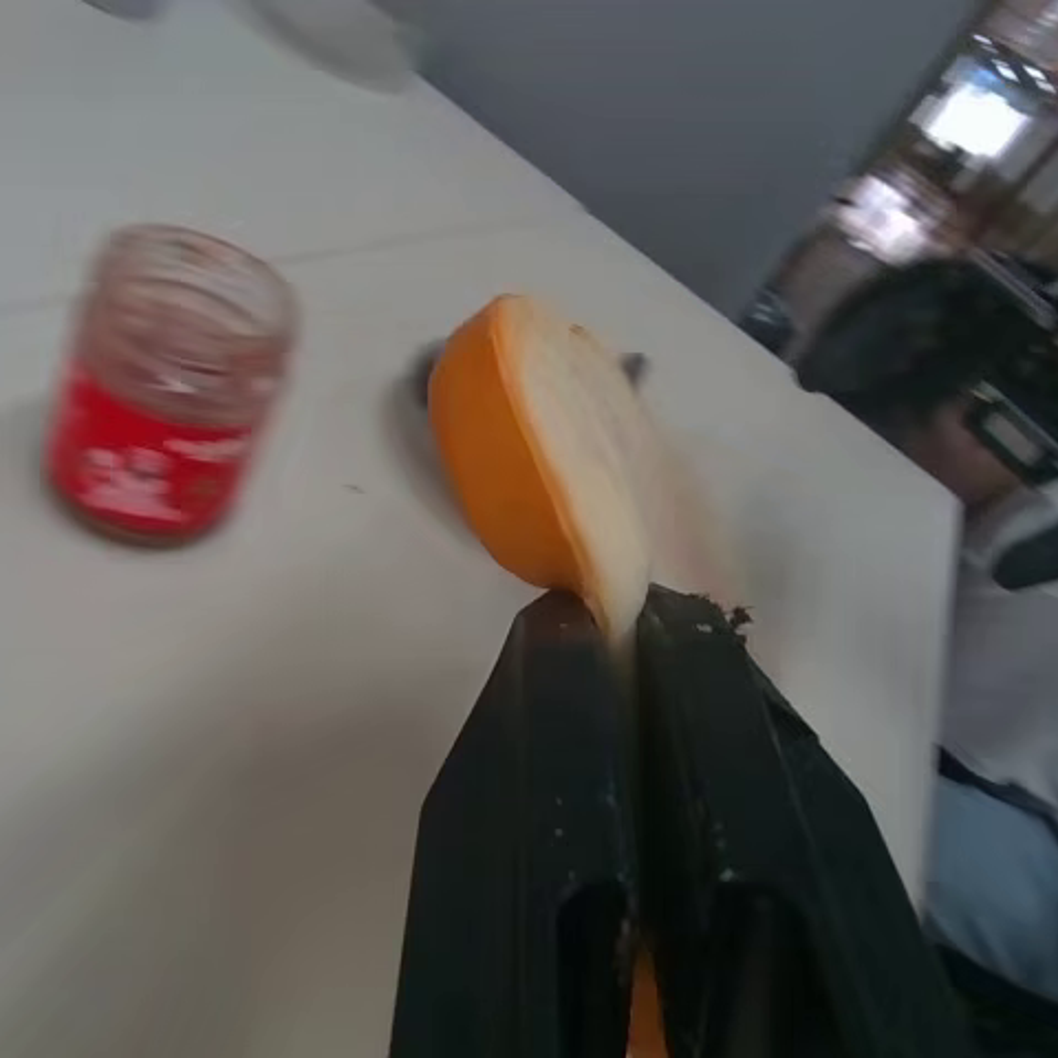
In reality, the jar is 5.6 cm wide.
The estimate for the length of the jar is 9.2 cm.
